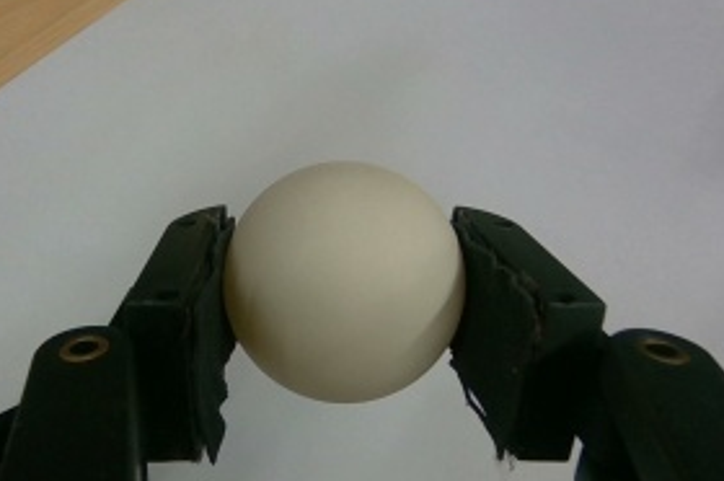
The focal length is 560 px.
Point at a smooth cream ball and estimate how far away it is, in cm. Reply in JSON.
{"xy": [360, 342], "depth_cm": 8.1}
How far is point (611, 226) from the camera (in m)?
0.263
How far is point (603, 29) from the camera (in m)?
0.322
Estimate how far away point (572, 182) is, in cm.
27.3
